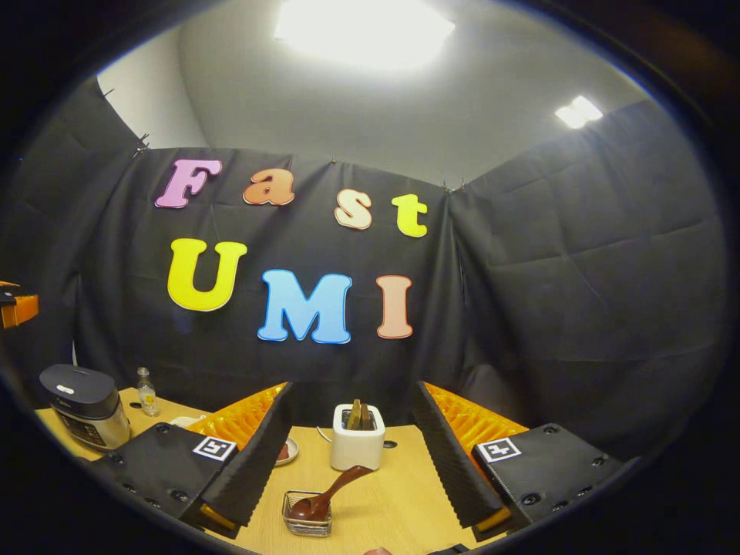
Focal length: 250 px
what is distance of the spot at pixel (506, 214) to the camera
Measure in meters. Looks like 1.002 meters.
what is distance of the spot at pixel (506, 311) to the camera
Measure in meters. Approximately 0.834 meters.
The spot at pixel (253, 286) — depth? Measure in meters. Close to 0.887 meters.
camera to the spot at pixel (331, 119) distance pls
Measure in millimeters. Looks like 1791 millimeters.
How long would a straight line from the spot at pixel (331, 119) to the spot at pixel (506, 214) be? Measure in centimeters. It's about 179.8 centimeters.
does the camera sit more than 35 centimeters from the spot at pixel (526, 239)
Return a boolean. true
